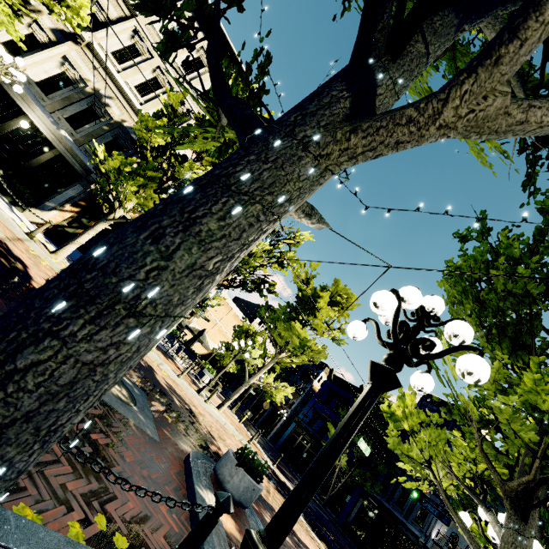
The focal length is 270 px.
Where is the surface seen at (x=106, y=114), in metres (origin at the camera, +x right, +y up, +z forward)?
(-8.30, 7.91, 13.58)

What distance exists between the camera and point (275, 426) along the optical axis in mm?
34281

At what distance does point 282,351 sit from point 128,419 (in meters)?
11.7

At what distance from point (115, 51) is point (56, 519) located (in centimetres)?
1843

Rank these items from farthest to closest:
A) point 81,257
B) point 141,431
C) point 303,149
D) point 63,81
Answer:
1. point 63,81
2. point 141,431
3. point 303,149
4. point 81,257

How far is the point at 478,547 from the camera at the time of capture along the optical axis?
3629 millimetres

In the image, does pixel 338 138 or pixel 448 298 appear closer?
pixel 338 138

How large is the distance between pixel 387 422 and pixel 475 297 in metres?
24.1

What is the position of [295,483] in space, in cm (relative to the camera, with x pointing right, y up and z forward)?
(157, -1560, 2050)

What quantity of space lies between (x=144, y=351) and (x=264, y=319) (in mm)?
15178

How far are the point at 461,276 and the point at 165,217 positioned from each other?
5.64 metres

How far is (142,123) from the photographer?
10.3m

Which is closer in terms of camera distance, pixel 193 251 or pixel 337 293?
pixel 193 251

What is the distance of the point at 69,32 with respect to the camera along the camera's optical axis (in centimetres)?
1291

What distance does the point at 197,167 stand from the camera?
10062 millimetres

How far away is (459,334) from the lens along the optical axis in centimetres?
258

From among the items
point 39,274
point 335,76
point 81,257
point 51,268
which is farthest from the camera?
point 51,268

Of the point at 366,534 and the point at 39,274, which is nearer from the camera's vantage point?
the point at 39,274

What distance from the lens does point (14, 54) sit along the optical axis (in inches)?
472

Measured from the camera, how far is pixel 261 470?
5637 mm

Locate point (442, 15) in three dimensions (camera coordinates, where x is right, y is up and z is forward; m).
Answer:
(0.87, 1.34, 1.42)

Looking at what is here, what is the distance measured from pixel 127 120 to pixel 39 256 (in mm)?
8753

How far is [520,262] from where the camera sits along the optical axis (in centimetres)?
508
